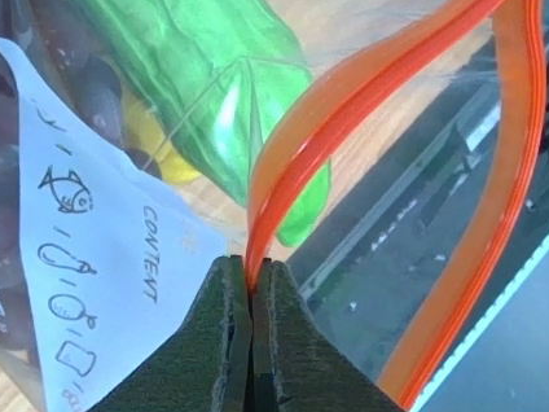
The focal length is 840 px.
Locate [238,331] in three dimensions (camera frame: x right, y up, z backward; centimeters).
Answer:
(-0.5, -1.6, -10.9)

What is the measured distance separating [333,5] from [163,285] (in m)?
0.265

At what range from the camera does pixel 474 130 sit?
0.505 m

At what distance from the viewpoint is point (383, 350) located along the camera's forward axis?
50.6 centimetres

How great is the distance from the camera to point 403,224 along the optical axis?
0.491m

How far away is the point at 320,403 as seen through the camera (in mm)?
85

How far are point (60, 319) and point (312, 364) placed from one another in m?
0.101

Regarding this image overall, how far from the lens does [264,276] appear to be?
0.131m

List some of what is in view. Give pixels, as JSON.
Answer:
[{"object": "orange-red zipper", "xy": [391, 68]}]

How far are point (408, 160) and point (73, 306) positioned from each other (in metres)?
0.325

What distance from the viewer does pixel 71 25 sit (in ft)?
0.632

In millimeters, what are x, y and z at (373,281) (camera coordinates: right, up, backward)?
(57, -43, -488)

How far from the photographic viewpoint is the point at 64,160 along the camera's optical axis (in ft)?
0.565

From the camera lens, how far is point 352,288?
481 millimetres

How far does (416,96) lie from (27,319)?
0.323 metres
